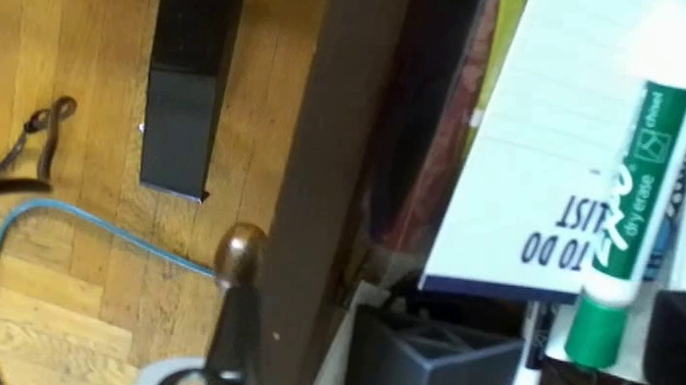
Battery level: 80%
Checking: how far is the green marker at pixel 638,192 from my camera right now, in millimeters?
About 229 mm.
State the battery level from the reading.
The battery level is 80%.
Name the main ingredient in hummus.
Chickpeas
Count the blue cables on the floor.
One blue cable
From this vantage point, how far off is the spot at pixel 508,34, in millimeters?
About 199 mm.
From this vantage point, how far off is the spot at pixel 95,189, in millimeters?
About 893 mm.
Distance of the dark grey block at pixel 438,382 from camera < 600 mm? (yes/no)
Yes.
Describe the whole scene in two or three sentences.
The camera looks down past the dark edge of a piece of furniture, with a wooden floor on the left and a cluttered surface on the right. A dry erase marker lies over a white notepad on the right, and a blue cable and a long black object are on the left. Some dark items are bunched together near the bottom.
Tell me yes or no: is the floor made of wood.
Yes, the floor is made of wood.
